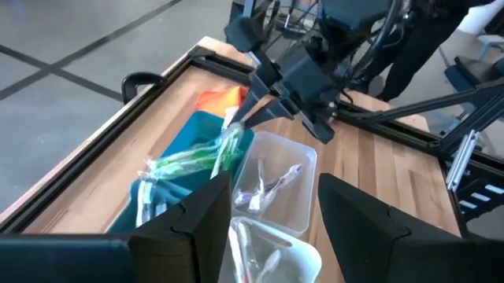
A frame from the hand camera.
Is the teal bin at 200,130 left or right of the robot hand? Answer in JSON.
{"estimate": "left"}

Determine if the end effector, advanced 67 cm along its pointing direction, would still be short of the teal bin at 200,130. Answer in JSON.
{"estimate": false}

